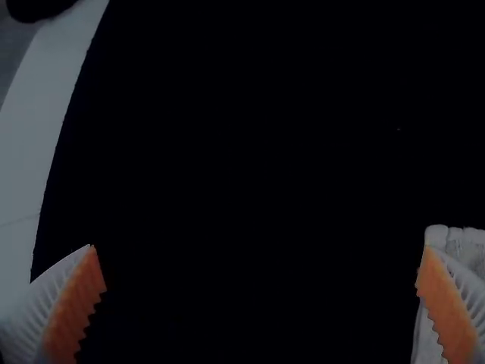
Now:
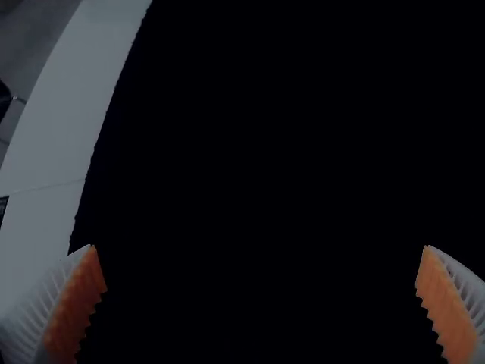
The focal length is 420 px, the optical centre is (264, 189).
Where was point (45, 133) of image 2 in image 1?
[5, 171]
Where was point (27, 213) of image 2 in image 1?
out of view
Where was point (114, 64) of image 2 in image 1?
[62, 99]
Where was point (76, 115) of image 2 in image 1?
[30, 152]
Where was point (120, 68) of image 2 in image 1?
[67, 102]
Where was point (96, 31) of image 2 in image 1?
[46, 66]
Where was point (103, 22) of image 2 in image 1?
[52, 56]
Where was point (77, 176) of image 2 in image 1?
[34, 211]
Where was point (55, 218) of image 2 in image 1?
[18, 252]
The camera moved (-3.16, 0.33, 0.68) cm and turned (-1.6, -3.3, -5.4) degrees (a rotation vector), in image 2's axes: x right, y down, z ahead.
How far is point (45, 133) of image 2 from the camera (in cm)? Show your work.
Match in image 1: (5, 171)
Lens distortion: too large to triangulate
Depth by eye ≈ 44.0 cm
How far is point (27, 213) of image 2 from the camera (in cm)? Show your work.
Match in image 1: out of view, so can't triangulate
Depth by eye ≈ 38.3 cm
